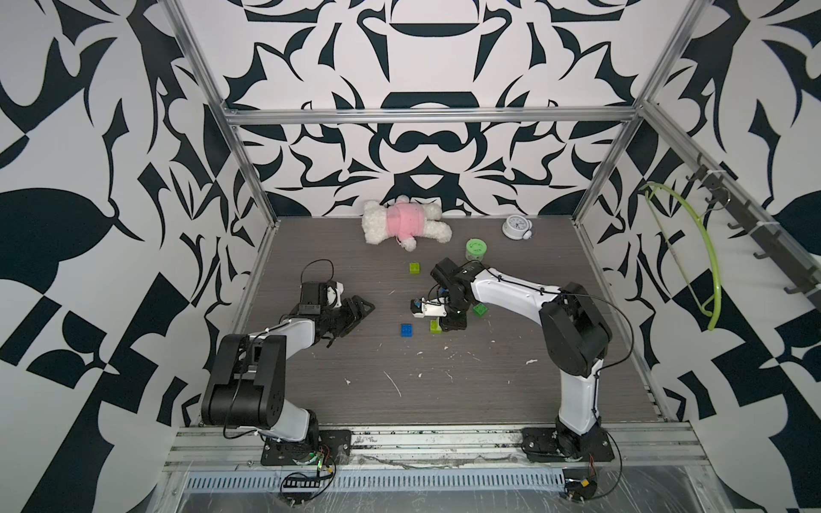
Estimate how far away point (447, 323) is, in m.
0.827
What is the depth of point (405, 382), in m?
0.852
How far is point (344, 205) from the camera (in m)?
1.230
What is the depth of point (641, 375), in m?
0.898
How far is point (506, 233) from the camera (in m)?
1.166
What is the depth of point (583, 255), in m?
1.130
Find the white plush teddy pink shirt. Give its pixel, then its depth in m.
(406, 221), 1.096 m
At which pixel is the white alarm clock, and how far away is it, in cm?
(515, 226), 115.9 cm
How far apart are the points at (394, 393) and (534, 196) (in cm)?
84.9
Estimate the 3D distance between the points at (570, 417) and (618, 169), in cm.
82.0
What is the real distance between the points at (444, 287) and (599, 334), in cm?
34.9
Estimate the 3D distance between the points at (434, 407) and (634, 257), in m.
0.736
